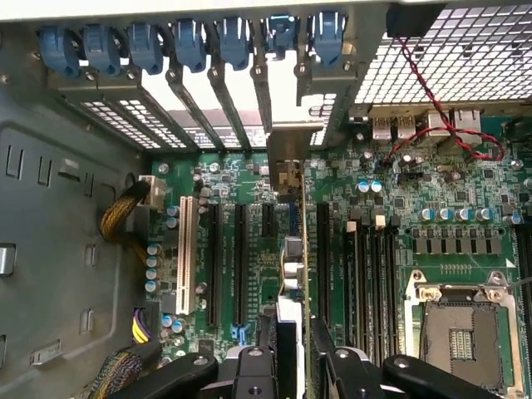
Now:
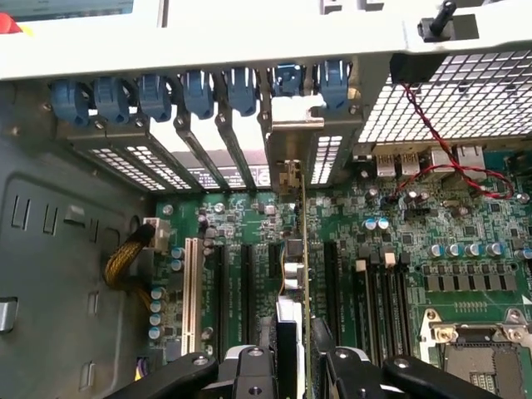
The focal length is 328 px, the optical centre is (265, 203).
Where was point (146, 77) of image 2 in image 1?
[136, 26]
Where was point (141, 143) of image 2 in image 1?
[134, 97]
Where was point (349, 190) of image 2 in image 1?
[344, 153]
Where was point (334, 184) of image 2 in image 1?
[329, 147]
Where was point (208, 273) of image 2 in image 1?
[202, 231]
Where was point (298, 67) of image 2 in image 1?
[292, 19]
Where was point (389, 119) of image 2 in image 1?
[386, 78]
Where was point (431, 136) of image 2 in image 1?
[428, 98]
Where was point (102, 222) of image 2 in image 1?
[97, 177]
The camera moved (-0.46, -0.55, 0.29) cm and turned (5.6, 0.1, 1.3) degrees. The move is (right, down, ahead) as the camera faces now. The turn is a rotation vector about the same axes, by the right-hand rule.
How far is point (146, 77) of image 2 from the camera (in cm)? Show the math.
In image 1: (136, 26)
Lens distortion: small
With the camera's turn undone = (136, 26) rotated by (-5.6, -0.1, -1.3) degrees = (138, 68)
Disparity in y = 68 - 77 = -9 px, too small to triangulate
Depth ≈ 14.4 cm
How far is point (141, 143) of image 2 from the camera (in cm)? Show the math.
In image 1: (134, 97)
Lens distortion: small
With the camera's turn undone = (134, 97) rotated by (-5.6, -0.1, -1.3) degrees = (135, 134)
Disparity in y = 134 - 143 = -9 px, too small to triangulate
Depth ≈ 16.6 cm
